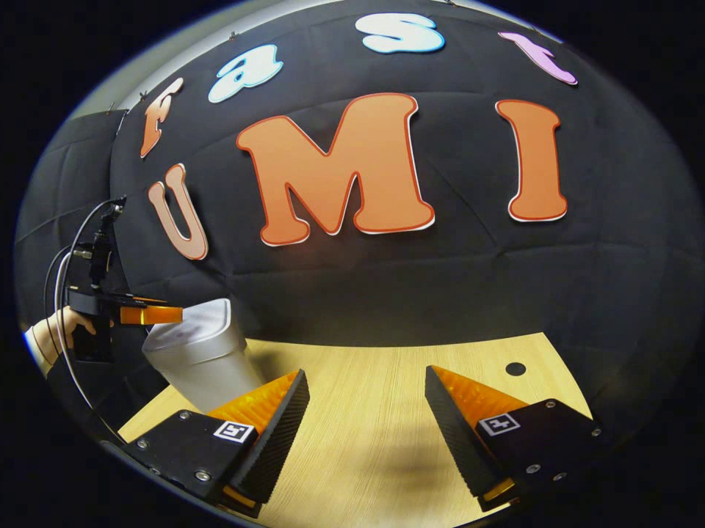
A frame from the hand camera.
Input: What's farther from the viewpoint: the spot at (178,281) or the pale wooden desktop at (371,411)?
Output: The spot at (178,281) is further away.
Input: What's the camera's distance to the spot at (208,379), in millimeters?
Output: Depth: 369 millimeters.
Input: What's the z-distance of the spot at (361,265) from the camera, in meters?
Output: Its depth is about 0.563 meters.
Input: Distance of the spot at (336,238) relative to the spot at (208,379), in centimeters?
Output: It comes to 46.2 centimeters.
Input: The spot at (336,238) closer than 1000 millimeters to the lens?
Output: Yes
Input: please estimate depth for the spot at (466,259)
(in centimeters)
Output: I'd estimate 51.2 centimeters.
